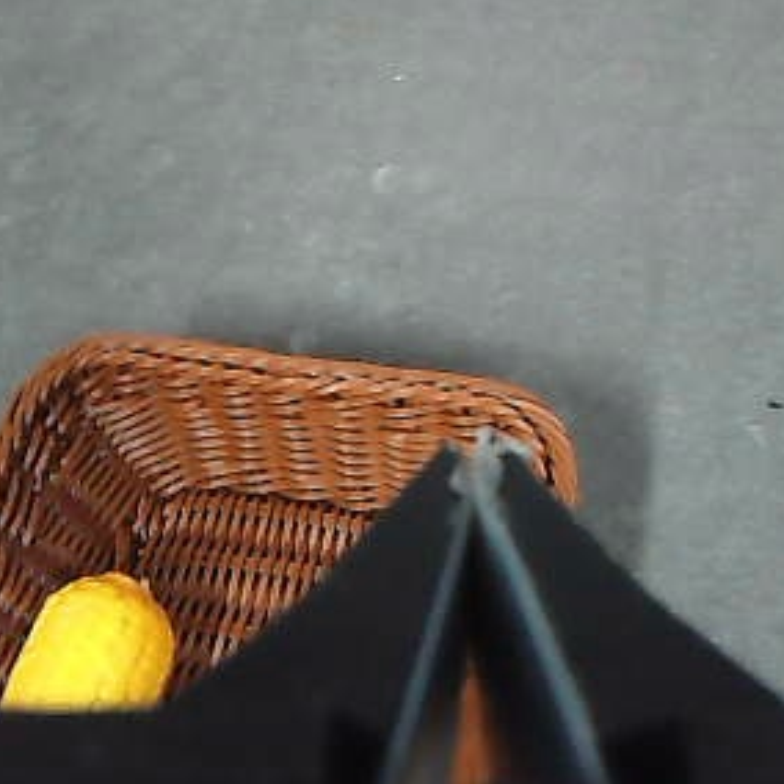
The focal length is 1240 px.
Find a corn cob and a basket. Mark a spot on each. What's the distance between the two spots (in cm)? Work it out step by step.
Corn cob: pixel (89, 650), depth ≈ 37.7 cm
Basket: pixel (219, 462), depth ≈ 44.5 cm
Difference across the image ≈ 5.0 cm
Depth difference = 44.5 − 37.7 = 6.8 cm
Total distance = √(difference across the image² + depth difference²) = √(5.0² + 6.8²) = 8.4 cm
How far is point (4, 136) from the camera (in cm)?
56.9
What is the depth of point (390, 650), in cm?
8.6
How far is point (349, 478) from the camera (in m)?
0.437
